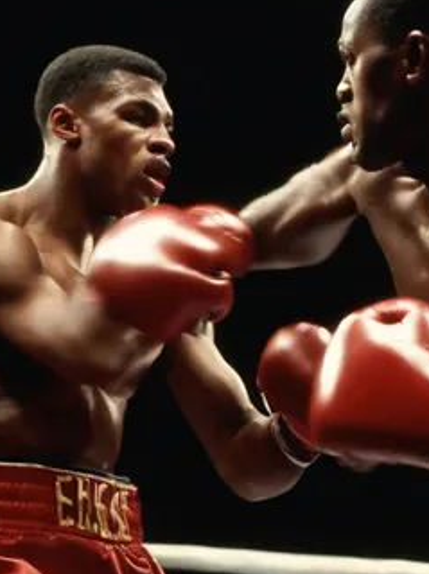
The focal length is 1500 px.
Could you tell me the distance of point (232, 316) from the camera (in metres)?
5.76

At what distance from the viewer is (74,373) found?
6.47ft

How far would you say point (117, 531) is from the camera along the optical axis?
210cm

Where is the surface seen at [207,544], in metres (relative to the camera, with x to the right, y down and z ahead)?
(-0.03, 0.95, 5.47)

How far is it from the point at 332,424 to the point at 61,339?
0.54 m

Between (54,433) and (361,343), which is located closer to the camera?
(361,343)

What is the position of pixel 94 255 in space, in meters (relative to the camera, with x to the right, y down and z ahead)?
(-0.16, -0.04, 1.99)

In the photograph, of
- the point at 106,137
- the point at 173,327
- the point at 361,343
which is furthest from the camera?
the point at 106,137

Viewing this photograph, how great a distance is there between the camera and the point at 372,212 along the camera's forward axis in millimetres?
1974

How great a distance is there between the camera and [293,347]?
6.47ft

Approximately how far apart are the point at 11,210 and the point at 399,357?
0.89 meters

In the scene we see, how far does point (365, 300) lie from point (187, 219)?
12.4 feet

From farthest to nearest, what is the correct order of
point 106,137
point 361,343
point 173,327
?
point 106,137
point 173,327
point 361,343

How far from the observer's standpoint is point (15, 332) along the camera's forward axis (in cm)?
200

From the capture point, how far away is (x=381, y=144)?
1.75 m

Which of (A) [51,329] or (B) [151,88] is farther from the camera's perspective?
(B) [151,88]

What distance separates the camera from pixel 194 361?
246 centimetres

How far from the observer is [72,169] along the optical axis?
7.60 ft

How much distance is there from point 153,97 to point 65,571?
2.57 ft

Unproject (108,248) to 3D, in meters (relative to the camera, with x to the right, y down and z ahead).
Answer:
(-0.14, -0.05, 1.98)

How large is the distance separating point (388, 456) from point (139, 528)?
2.52 feet

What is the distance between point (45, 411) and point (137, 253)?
274 mm

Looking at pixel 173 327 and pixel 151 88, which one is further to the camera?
pixel 151 88
